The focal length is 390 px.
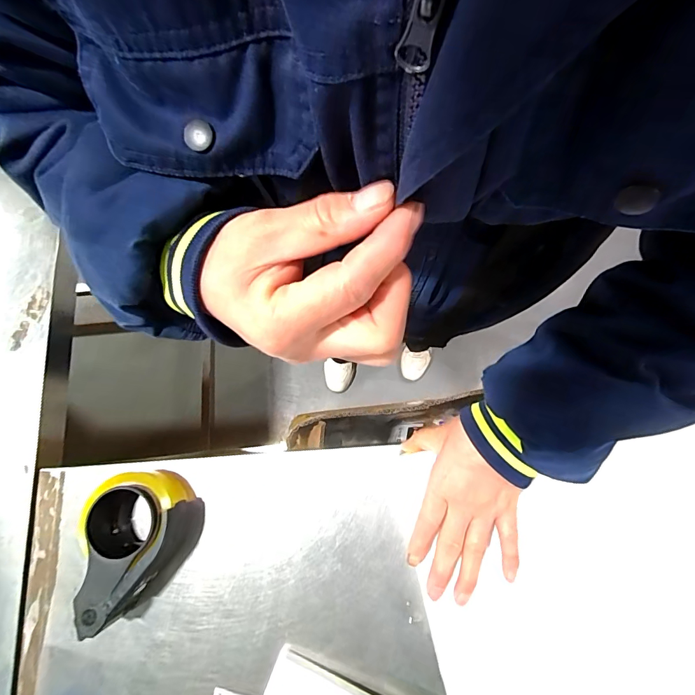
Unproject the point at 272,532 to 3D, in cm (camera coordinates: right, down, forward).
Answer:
(-9.3, 23.0, 47.9)

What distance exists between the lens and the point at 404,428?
941 mm

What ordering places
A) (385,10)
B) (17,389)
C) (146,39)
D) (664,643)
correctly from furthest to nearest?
(17,389) > (664,643) > (146,39) > (385,10)

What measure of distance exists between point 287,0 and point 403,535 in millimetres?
497

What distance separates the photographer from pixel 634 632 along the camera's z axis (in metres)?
0.344

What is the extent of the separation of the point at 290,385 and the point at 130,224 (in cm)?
112.8

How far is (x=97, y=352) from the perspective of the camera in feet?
4.024

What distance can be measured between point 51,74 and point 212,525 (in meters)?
0.462

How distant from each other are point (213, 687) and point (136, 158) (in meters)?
0.552

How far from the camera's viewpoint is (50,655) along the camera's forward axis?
455mm

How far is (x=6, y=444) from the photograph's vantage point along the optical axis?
0.516 meters

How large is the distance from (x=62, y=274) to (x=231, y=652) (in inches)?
22.51

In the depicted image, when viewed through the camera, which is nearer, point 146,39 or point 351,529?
point 146,39

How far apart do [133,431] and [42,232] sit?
29.99 inches

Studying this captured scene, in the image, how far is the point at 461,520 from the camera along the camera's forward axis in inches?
12.45

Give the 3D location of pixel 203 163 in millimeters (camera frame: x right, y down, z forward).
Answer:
(-66, -85, 178)

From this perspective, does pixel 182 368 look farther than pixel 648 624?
Yes

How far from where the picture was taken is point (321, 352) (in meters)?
0.183

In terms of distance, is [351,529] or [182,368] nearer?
[351,529]

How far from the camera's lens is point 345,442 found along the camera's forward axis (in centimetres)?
92.4

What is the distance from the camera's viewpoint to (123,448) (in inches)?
45.22

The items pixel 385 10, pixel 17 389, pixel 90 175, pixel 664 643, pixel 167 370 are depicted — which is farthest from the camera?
pixel 167 370

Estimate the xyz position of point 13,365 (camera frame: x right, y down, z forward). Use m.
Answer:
(-0.464, 0.025, 0.535)
